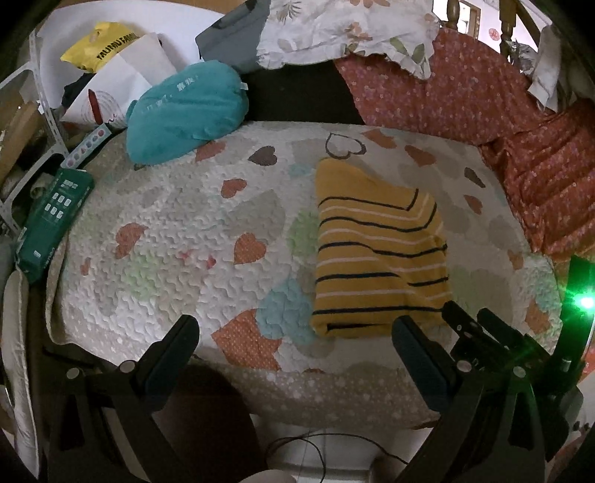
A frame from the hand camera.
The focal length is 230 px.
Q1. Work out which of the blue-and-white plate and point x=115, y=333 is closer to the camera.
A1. I can't tell, because I don't see any blue-and-white plate.

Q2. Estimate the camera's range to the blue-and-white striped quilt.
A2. I don't see any blue-and-white striped quilt in this image.

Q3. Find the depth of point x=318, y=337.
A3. approximately 283 millimeters

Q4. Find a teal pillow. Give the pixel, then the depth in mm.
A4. x=186, y=109, 458 millimeters

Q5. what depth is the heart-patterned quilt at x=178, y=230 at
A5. approximately 396 millimeters

